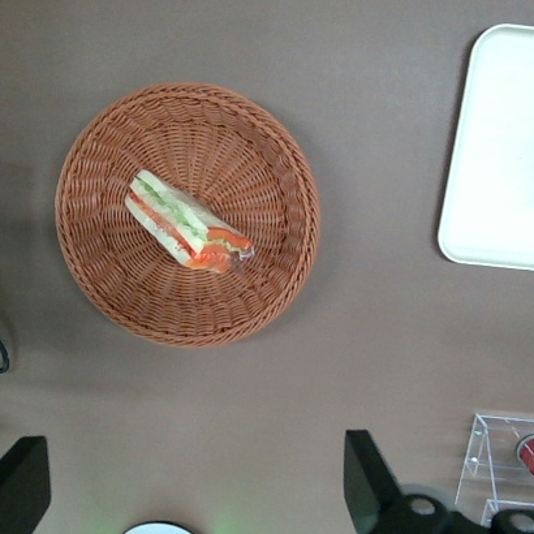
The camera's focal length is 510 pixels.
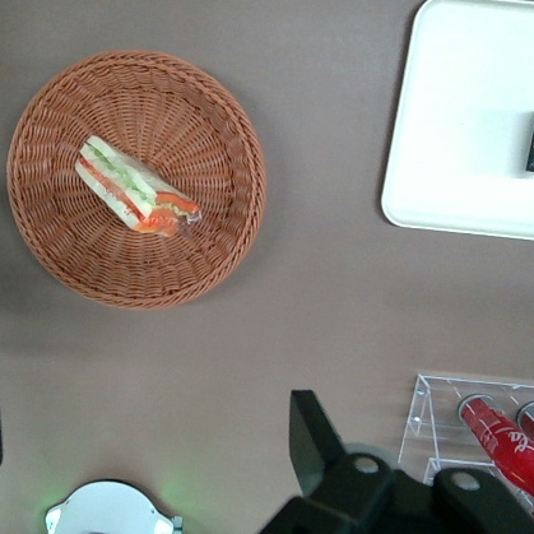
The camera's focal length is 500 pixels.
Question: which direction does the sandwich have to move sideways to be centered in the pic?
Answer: right

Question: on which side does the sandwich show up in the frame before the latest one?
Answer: left

